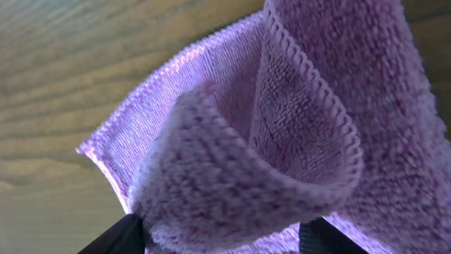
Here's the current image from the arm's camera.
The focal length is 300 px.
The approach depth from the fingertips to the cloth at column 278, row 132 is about 19 mm.
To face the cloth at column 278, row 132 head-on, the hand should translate 21 mm right and 28 mm up.
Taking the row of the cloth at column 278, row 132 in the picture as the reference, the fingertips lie below it.
